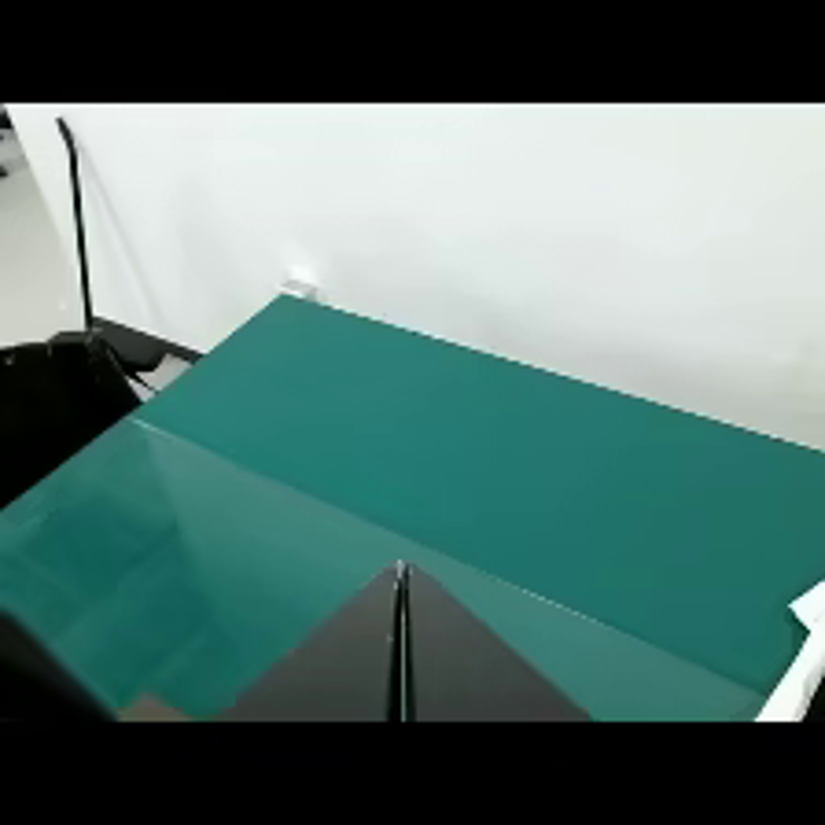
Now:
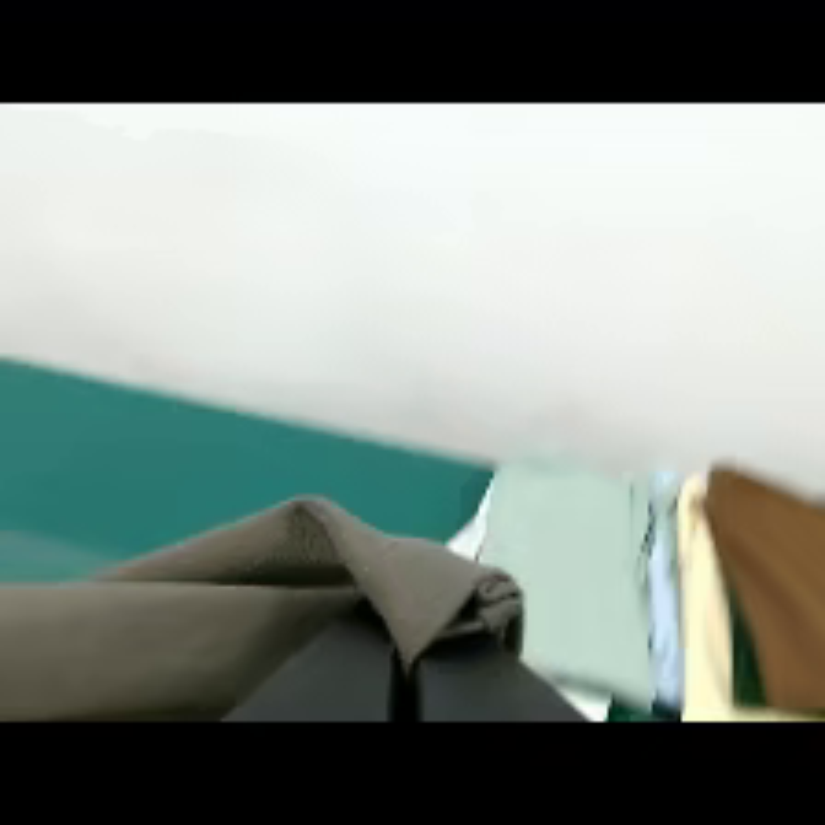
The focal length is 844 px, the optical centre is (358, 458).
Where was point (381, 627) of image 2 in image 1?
on the gripper
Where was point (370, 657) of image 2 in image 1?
on the gripper
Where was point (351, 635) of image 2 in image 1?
on the gripper
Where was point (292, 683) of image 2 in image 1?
on the gripper
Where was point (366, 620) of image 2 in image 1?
on the gripper
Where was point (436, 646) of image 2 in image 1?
on the gripper
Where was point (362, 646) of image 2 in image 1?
on the gripper
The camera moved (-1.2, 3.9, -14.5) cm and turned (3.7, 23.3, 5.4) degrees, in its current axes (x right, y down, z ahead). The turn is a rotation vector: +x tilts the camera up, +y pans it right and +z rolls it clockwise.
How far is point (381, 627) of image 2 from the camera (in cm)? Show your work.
Match in image 1: it moves with the camera, so can't triangulate
Depth by eye ≈ 13.3 cm
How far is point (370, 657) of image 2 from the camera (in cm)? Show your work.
Match in image 1: it moves with the camera, so can't triangulate
Depth by eye ≈ 12.3 cm
